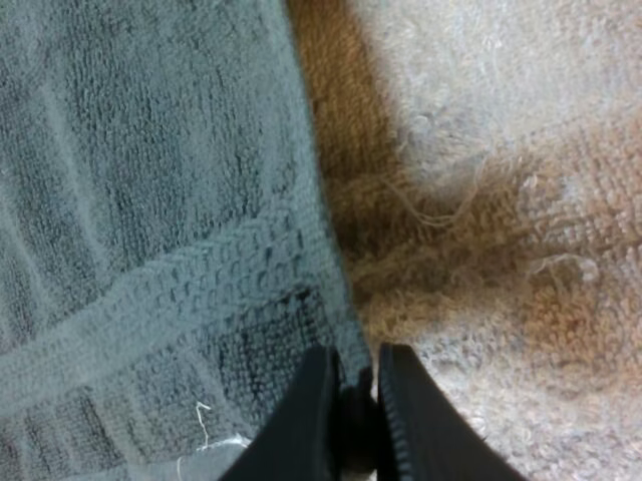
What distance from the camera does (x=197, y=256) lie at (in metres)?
0.161

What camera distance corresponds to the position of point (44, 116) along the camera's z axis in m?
0.179

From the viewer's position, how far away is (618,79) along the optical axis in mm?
149

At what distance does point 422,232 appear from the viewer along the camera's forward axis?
17.9 cm

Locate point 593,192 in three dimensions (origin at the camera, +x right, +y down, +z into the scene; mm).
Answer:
(68, -15, 157)

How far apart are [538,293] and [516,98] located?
52 mm

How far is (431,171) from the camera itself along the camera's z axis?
0.573 feet

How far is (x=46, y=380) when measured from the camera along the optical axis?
205 millimetres

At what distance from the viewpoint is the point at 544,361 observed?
16.6 centimetres

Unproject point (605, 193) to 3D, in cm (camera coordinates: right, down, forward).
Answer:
(7.0, -1.4, 15.6)

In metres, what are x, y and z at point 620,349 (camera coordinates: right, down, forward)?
(0.075, 0.026, 0.159)

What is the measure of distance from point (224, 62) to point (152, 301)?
6.8 centimetres

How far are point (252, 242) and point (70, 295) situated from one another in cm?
7.4

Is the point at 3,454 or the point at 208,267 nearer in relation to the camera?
the point at 208,267

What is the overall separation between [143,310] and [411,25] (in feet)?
0.358

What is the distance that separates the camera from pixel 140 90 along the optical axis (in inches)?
6.40

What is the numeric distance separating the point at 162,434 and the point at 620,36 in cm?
16.5

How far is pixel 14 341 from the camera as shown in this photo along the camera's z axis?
211mm

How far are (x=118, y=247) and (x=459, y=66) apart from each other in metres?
0.107

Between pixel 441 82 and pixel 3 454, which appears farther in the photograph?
pixel 3 454
